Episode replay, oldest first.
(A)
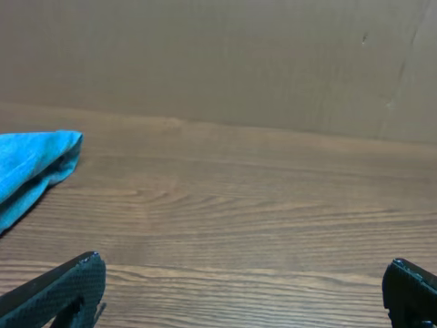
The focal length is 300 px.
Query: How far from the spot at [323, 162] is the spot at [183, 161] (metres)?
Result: About 0.245m.
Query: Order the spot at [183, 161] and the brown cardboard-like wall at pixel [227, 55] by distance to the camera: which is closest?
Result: The spot at [183, 161].
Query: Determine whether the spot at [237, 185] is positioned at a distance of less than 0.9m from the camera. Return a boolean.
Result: True
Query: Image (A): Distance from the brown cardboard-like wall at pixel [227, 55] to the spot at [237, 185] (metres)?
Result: About 0.266m.
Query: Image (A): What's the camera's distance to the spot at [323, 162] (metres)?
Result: About 0.514m.
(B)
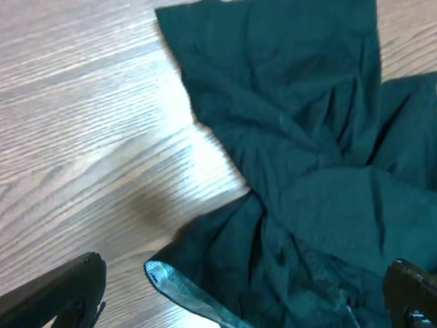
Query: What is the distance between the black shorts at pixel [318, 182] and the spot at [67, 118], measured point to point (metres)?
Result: About 0.289m.
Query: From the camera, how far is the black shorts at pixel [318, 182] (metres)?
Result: About 0.335m.
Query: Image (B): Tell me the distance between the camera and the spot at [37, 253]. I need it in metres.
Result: About 0.336m.
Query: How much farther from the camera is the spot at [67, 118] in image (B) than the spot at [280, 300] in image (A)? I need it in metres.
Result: 0.065m.
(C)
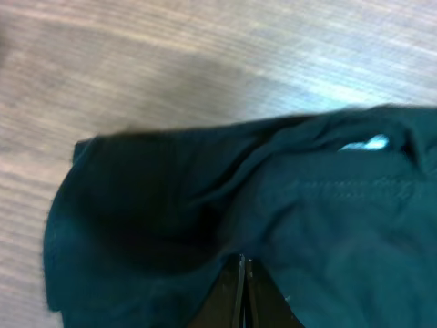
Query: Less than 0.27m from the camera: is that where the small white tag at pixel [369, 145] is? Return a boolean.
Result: True
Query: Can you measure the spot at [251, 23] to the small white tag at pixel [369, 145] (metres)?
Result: About 0.108m.
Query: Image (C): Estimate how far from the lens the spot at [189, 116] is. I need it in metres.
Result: About 0.191m.
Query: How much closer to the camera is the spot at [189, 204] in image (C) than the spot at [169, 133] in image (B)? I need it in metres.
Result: 0.159m.
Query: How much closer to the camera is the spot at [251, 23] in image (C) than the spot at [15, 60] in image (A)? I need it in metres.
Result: 0.383m.
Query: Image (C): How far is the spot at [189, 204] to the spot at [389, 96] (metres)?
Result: About 0.146m.
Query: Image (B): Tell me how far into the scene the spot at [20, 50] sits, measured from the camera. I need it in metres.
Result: About 0.329m.
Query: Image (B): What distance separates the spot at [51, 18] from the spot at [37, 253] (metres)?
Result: About 0.253m.
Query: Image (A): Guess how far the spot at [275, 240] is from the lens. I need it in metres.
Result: About 0.338m.
